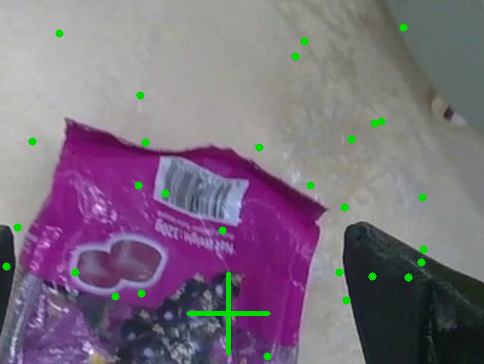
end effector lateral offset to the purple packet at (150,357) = Left by 0.5in.
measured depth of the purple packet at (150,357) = 9.8in.
